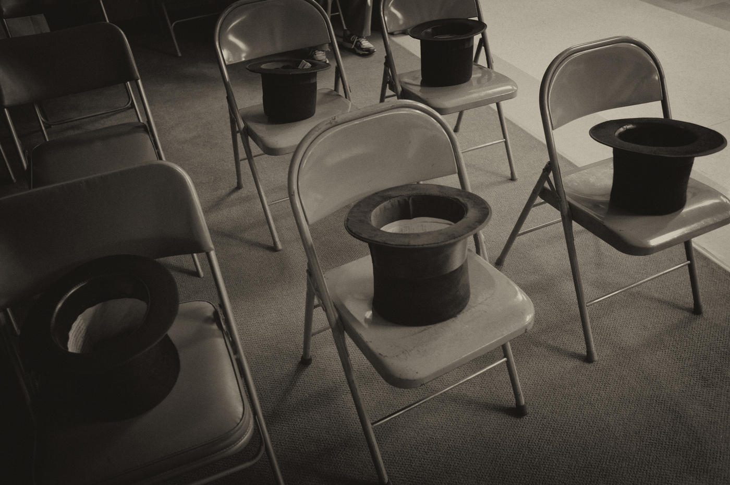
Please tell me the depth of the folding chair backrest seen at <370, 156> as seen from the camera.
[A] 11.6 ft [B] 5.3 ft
B
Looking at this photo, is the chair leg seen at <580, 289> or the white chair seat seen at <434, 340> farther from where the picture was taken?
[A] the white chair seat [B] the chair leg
B
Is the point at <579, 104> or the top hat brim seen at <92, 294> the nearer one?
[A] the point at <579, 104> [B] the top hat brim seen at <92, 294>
B
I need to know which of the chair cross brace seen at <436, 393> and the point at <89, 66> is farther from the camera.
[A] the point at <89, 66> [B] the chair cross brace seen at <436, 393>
A
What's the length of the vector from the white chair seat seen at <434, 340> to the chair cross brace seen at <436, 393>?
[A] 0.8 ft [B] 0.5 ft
A
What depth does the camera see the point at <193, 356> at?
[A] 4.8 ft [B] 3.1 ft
A
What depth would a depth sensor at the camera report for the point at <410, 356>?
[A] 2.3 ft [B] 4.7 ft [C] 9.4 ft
B
